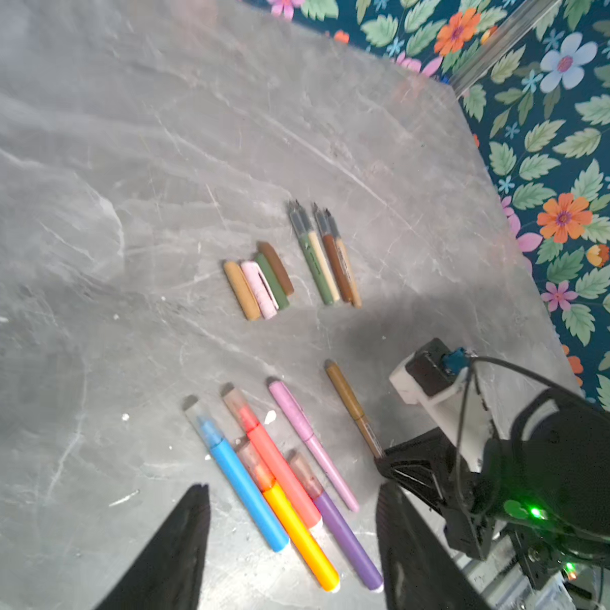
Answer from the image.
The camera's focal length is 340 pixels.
In a sideways sweep starting at the far left edge of the camera view, does the gripper line up with the tan pen at (334,373) after or before its current spot?
=> after
A horizontal scan of the image sees the pen cap at (233,397) before the tan pen at (334,373). At which edge, left or right, does the scan finish?
=> right
